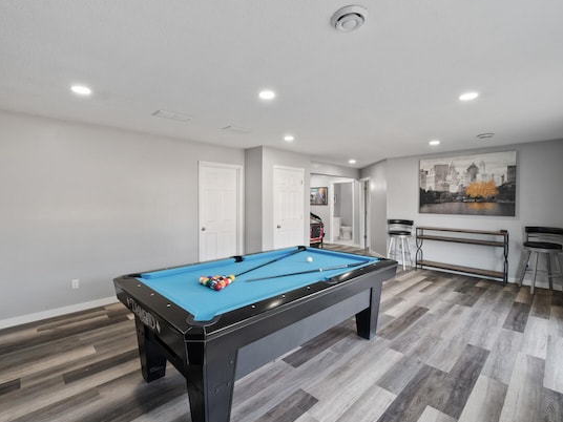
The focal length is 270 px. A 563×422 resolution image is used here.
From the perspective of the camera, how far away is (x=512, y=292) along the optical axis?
14.3 feet

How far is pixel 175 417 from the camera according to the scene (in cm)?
172

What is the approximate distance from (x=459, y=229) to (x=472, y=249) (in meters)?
0.41

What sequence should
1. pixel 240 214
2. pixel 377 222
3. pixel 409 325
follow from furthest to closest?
pixel 377 222, pixel 240 214, pixel 409 325

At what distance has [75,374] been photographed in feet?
6.91

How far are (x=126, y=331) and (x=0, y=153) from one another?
232 centimetres

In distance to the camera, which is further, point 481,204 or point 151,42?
point 481,204

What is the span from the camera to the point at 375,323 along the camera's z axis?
2845mm

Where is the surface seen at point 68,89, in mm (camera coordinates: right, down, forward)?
(-1864, -1061, 2282)

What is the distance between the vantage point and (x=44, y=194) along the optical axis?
3.02 m

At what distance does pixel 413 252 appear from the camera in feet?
19.7

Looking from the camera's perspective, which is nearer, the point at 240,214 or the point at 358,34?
the point at 358,34

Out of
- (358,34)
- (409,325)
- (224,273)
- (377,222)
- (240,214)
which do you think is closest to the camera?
(358,34)

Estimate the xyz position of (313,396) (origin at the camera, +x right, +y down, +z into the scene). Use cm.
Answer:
(22, 132, 197)

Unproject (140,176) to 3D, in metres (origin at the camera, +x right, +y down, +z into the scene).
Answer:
(-2.01, -0.48, 3.76)

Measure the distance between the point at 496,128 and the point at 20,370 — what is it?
5.73m

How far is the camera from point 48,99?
8.12 feet

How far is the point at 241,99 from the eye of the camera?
2589 millimetres

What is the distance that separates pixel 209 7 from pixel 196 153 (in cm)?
321

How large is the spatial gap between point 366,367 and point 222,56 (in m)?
2.64

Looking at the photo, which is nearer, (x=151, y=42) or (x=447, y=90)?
(x=151, y=42)

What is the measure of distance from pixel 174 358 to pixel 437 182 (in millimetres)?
5608

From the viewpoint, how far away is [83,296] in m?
3.35
